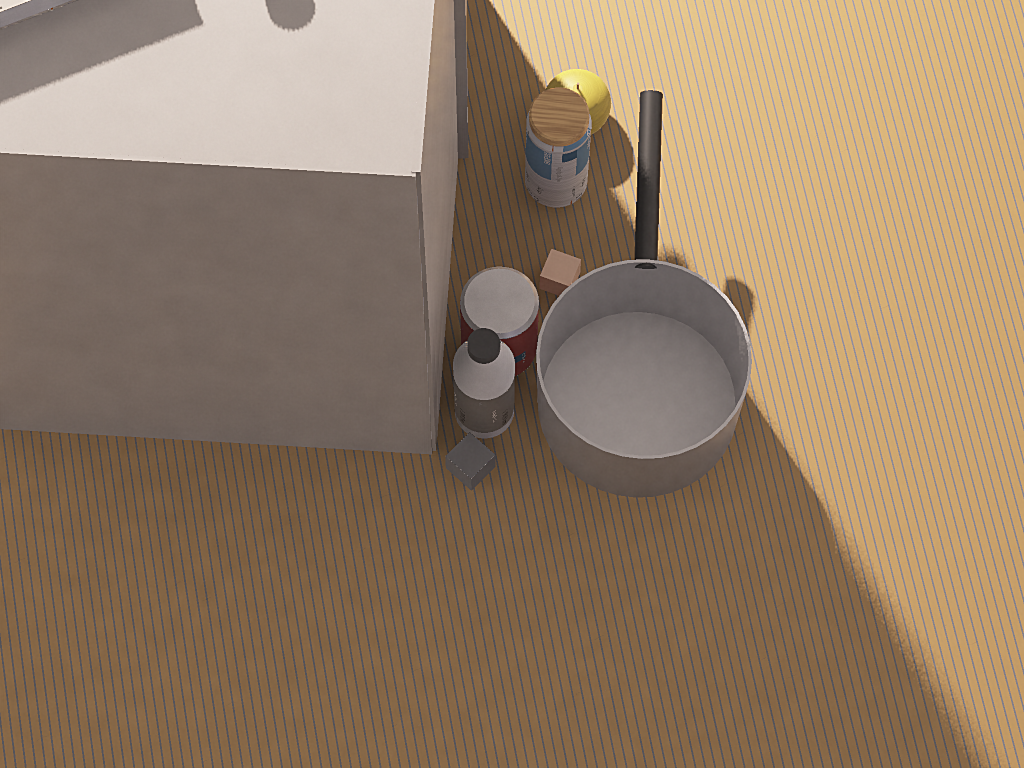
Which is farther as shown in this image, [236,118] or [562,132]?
[562,132]

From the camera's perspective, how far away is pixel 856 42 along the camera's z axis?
9.043ft

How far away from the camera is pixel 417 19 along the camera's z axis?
2078 mm

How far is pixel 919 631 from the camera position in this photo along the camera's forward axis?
252.4 cm

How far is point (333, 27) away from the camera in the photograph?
2075 mm

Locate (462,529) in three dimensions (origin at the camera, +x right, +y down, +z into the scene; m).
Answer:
(-0.047, 0.138, 2.559)

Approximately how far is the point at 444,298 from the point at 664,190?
10.64 inches

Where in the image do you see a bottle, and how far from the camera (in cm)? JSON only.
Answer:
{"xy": [484, 384], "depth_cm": 247.6}

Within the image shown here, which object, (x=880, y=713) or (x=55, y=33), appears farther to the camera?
(x=880, y=713)

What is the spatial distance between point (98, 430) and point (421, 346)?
0.407 meters

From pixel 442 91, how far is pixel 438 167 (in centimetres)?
6.5

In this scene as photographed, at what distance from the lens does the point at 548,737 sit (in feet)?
8.150

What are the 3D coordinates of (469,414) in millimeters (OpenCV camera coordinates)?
(-40, 29, 2544)

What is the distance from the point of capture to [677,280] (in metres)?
2.558

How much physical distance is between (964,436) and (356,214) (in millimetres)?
770

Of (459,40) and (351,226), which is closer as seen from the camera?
(351,226)

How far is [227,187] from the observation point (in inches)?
81.32

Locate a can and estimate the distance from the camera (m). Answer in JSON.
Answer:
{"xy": [503, 311], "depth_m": 2.523}

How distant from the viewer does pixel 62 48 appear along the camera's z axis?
6.780 feet
